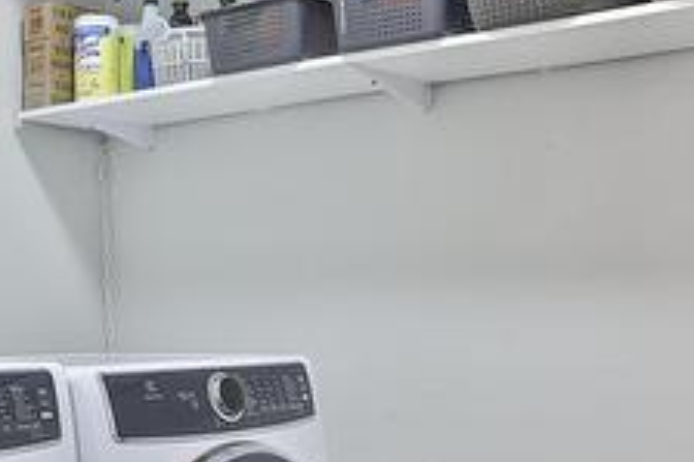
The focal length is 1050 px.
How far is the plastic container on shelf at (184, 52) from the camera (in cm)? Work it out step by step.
Endpoints: (181, 26), (181, 83)
Physical span ≈ 12.6 cm
Span in the image = 83 − 26 = 57 px
Distance from the camera = focal length × physical span ÷ span in the image = 1050 × 12.6 ÷ 57 = 232.1 cm
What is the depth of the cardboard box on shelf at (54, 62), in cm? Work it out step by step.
Endpoints: (52, 2), (43, 107)
Physical span ≈ 25.0 cm
Span in the image = √((52 − 43)² + (107 − 2)²) = 105 px
Distance from the camera = focal length × physical span ÷ span in the image = 1050 × 25.0 ÷ 105 = 250.0 cm
